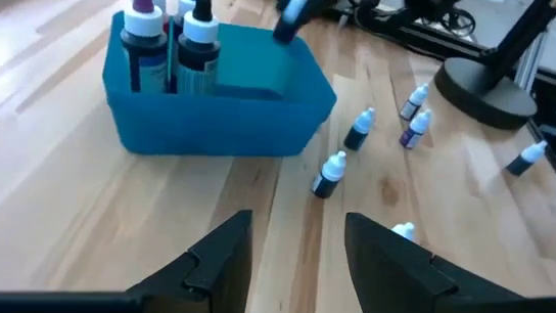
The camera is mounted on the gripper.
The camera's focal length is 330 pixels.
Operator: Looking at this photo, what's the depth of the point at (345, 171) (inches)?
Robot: Approximately 12.9 inches.
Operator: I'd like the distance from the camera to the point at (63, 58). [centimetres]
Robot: Approximately 33.4 centimetres.
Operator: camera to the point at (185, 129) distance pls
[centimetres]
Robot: Approximately 26.4 centimetres.
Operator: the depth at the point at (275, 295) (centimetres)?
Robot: Approximately 22.0 centimetres.
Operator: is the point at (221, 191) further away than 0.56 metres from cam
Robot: No.
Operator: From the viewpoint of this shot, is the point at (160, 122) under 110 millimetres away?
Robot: No.
